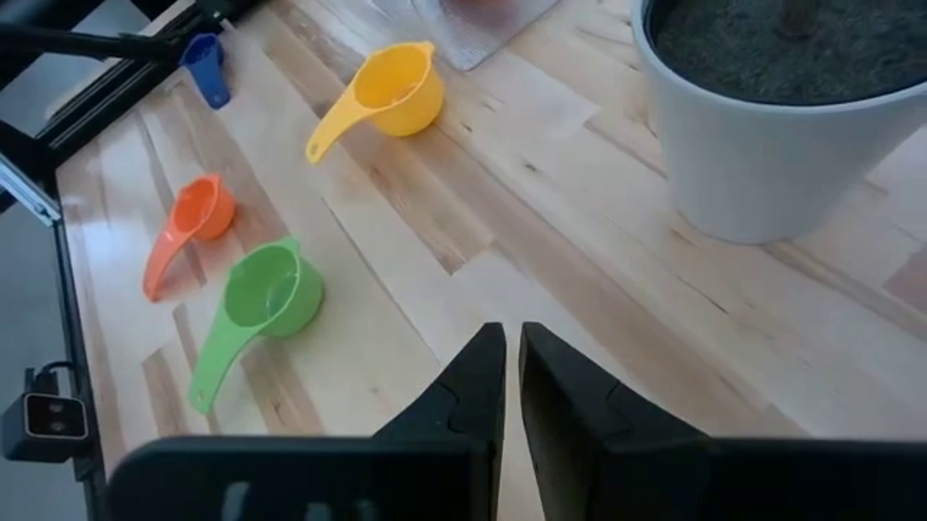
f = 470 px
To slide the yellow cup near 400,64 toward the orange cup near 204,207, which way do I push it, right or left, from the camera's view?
left
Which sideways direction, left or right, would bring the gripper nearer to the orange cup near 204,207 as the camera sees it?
left
